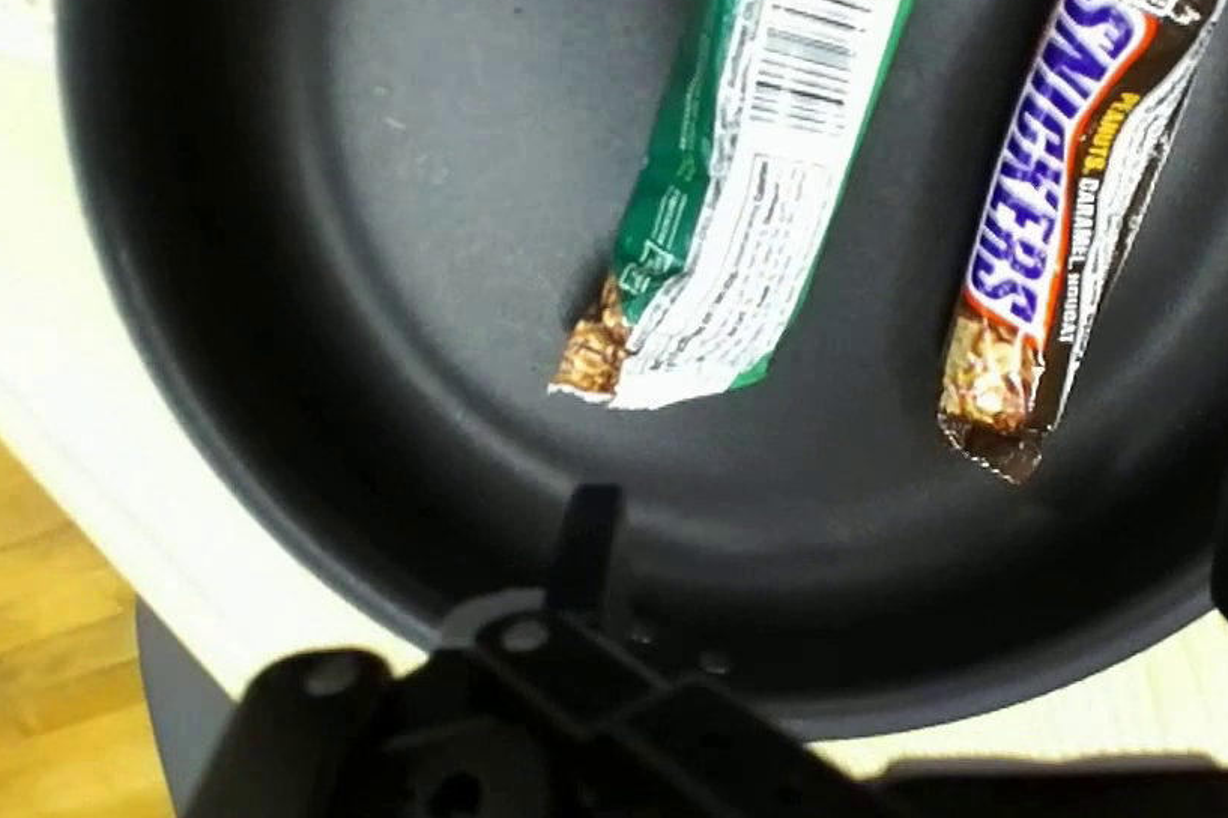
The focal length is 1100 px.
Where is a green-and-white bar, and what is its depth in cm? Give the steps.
Pixel: (743, 155)
Endpoints: (658, 114), (847, 180)
Apparent size = √((847 - 658)² + (180 - 114)²) = 200 px
Physical size ≈ 4.4 cm
Distance from the camera = focal length · physical size / apparent size = 1100 · 4.4 / 200 = 24.2 cm
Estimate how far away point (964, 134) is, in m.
0.26
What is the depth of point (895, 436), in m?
0.30
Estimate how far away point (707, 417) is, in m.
0.29
